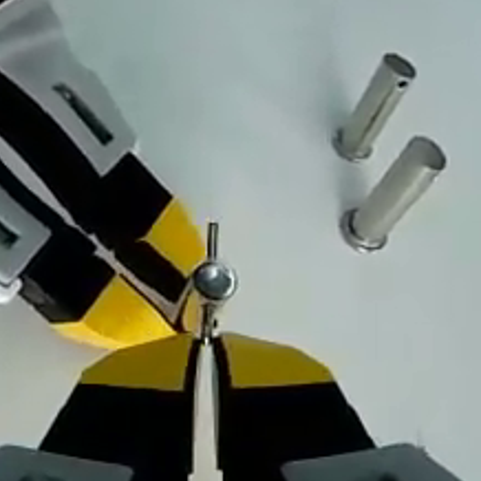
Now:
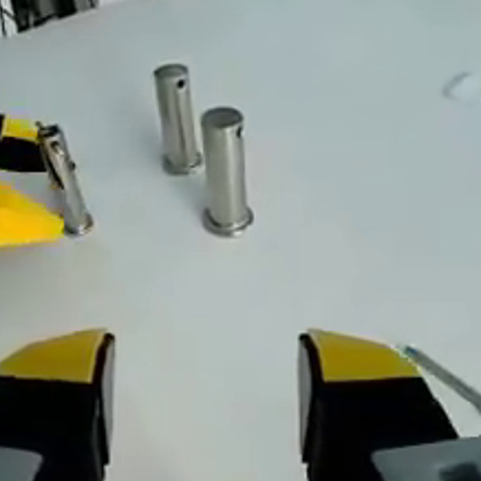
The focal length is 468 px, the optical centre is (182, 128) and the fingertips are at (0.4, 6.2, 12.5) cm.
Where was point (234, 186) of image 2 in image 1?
[393, 213]
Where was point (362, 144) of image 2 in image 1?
out of view
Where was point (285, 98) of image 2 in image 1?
[468, 142]
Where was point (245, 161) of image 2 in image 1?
[416, 200]
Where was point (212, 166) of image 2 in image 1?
[388, 187]
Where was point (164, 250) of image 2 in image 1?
[291, 224]
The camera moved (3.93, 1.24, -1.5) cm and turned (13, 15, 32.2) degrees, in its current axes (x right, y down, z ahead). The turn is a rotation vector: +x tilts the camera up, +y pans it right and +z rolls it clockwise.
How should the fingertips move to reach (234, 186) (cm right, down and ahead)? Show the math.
Same point in image 1: (393, 213)
Lens distortion: too large to triangulate
Estimated depth ≈ 22.5 cm
Right of the camera = (x - centre x) * depth / focal length = (234 - 182) * 22.5 / 468 = 2.5 cm
Down from the camera = (y - centre y) * depth / focal length = (186 - 128) * 22.5 / 468 = 2.8 cm
Offset = (right, down, depth) - fingertips = (2.5, 2.8, 22.5) - (0.4, 6.2, 12.5) = (2.1, -3.4, 10.0) cm
Between the fingers? no
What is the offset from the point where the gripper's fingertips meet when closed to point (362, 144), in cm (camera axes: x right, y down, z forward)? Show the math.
Same point in image 1: out of view, so can't triangulate
Estimated depth ≈ 29.1 cm
Right of the camera ≈ 11.9 cm
Down from the camera ≈ 1.0 cm
Offset = (right, down, depth) - fingertips = (11.9, 1.0, 29.1) - (0.4, 6.2, 12.5) = (11.5, -5.2, 16.6) cm
Between the fingers? no
